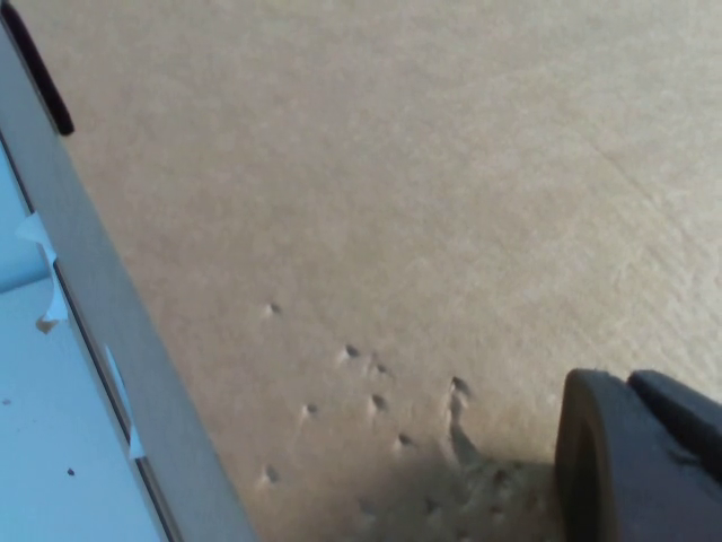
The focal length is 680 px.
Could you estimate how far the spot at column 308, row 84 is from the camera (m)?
roughly 0.163 m
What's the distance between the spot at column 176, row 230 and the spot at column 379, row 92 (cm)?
roughly 6.3 cm
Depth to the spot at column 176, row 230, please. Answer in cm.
roughly 13.3 cm
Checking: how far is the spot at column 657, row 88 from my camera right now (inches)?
roughly 7.3 in
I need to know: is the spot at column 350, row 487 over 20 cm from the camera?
no
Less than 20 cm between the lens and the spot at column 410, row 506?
yes
